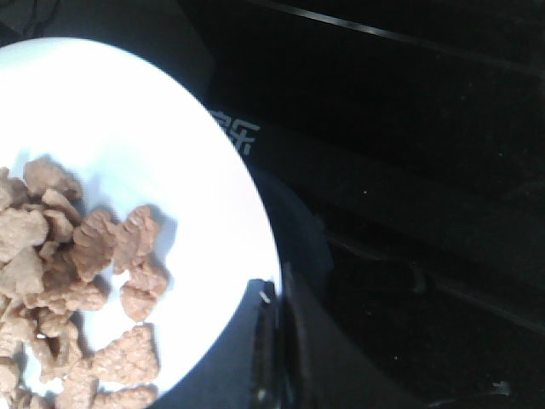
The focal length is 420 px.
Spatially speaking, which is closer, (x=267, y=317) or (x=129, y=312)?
(x=267, y=317)

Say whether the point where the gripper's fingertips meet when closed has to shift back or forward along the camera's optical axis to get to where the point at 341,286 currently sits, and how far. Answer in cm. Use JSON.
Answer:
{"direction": "forward", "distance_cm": 5.8}

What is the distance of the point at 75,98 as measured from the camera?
0.131m

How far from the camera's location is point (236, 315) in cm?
9.1

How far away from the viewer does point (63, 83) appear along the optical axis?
0.129 m

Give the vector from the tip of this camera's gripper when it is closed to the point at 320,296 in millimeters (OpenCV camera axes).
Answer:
(18, 10, 57)

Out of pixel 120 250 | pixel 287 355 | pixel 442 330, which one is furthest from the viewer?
pixel 442 330

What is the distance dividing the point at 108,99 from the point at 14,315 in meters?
0.074

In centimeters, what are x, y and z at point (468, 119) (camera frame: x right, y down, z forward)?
(8.4, -3.1, 17.8)

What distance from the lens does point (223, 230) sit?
4.82 inches

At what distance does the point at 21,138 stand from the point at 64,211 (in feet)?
0.114

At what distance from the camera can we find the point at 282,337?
0.301ft

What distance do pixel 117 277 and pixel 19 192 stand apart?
0.046 meters

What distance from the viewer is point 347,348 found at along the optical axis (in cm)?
7.8

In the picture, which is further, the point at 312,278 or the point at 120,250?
the point at 312,278

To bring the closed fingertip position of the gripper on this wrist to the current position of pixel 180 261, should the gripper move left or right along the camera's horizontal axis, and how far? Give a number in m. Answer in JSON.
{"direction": "left", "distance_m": 0.032}

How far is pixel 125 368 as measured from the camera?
0.447ft

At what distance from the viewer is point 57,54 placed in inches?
4.74

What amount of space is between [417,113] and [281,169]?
64 mm

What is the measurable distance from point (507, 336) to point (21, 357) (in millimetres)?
171

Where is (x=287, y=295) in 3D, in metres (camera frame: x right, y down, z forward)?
(0.004, 0.024, 0.100)

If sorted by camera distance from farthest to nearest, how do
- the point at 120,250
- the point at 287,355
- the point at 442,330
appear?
the point at 442,330, the point at 120,250, the point at 287,355

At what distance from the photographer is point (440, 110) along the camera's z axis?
0.594 feet

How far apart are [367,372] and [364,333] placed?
0.342 feet

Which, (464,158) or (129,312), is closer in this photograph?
(129,312)

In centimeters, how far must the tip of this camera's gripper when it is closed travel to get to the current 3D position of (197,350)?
3.6

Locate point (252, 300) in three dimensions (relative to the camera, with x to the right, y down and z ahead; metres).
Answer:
(-0.004, 0.025, 0.098)
